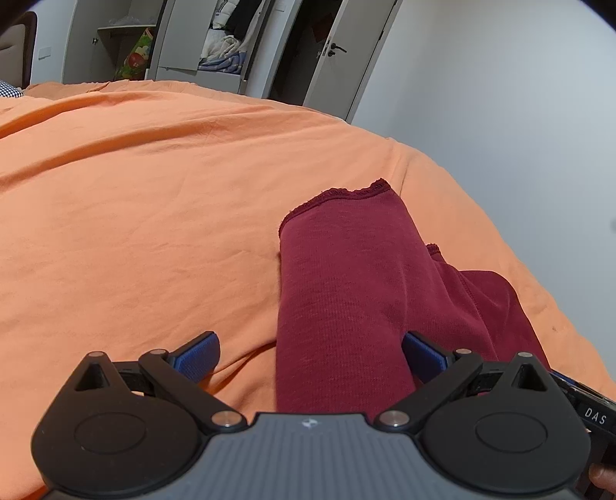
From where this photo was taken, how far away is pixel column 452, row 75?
172.7 centimeters
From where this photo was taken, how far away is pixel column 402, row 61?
224.4 centimeters
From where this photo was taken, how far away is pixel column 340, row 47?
174.7 centimeters
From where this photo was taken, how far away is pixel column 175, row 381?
7.5 centimeters
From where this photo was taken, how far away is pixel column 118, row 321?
13.5 centimeters
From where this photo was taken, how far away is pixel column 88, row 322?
12.4 centimeters
